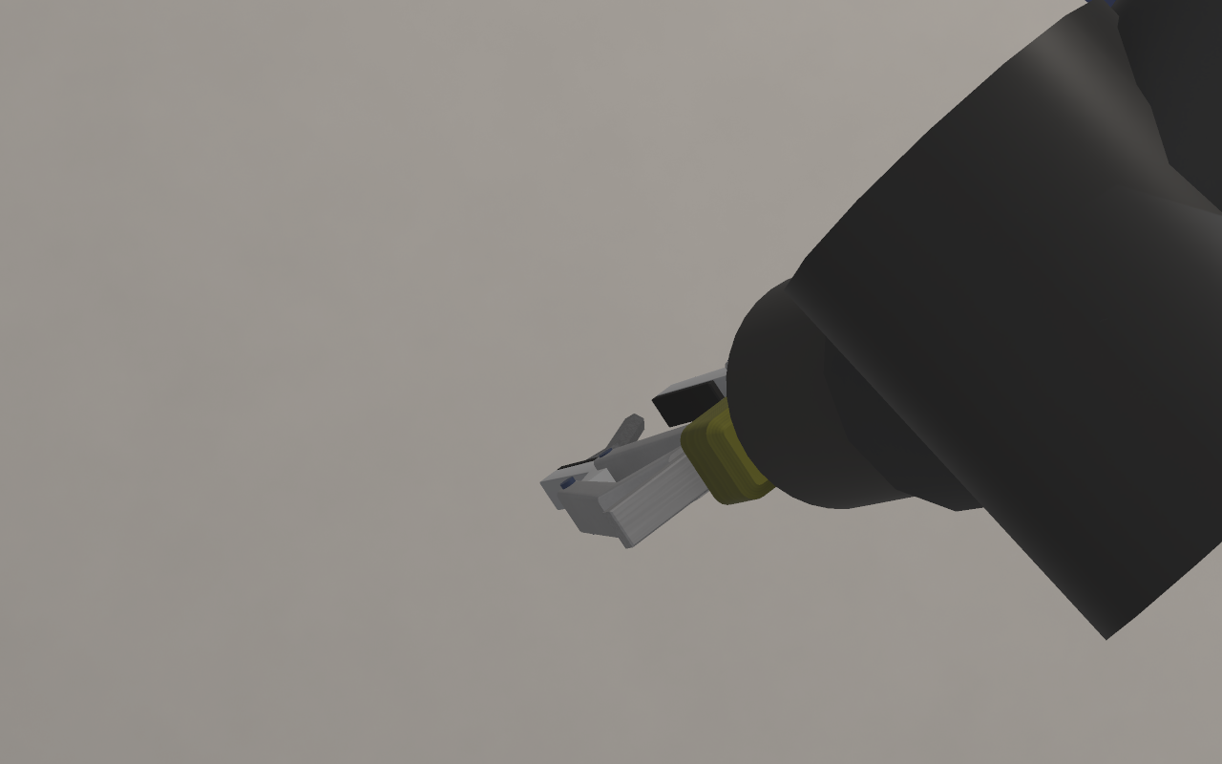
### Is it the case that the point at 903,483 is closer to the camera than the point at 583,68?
yep

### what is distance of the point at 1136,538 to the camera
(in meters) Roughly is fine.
0.8m from the camera.

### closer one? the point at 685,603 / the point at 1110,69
The nearer one is the point at 1110,69.

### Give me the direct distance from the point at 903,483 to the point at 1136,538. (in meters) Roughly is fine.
About 0.1m.

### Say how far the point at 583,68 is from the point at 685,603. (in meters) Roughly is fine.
Around 0.3m, point to point.

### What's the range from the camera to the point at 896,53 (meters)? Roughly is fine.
Close to 2.1m.

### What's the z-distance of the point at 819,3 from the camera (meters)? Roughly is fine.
Depth: 2.1m.

